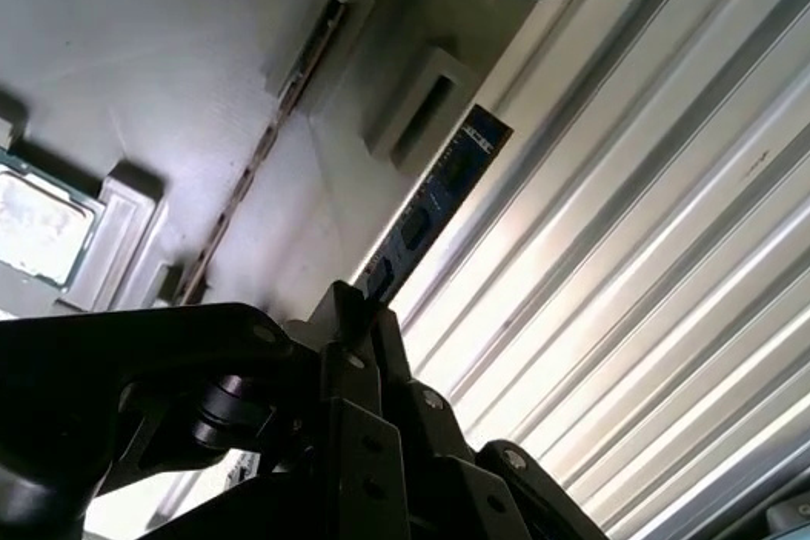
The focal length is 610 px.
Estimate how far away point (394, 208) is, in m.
0.213
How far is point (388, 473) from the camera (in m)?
0.086
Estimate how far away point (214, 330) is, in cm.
10.5
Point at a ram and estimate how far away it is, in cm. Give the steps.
Pixel: (438, 197)
Edge pixels: (367, 296), (494, 117)
Apparent span = sqrt((494 - 367)^2 + (296 - 117)^2) = 219 px
Real span ≈ 5.1 cm
Distance from the camera = focal length * real span / apparent span = 610 * 5.1 / 219 = 14.2 cm
